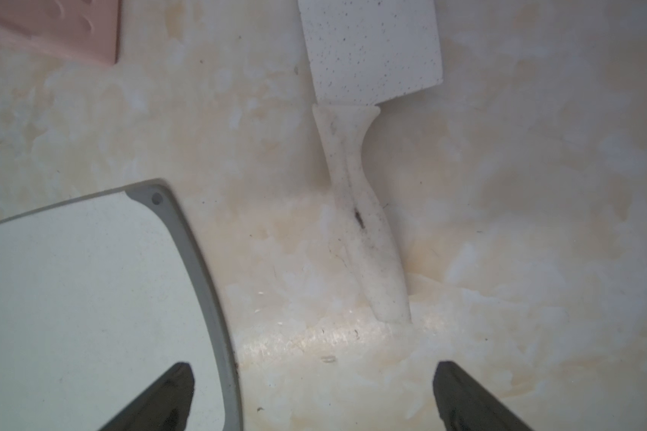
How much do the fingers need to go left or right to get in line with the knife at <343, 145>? About 0.6 inches to the right.
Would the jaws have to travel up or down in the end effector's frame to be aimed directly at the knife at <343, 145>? The gripper should go up.
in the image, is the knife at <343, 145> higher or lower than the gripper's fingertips The knife at <343, 145> is higher in the image.
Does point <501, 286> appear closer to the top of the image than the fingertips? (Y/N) Y.
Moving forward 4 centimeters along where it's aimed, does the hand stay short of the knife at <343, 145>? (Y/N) Y.
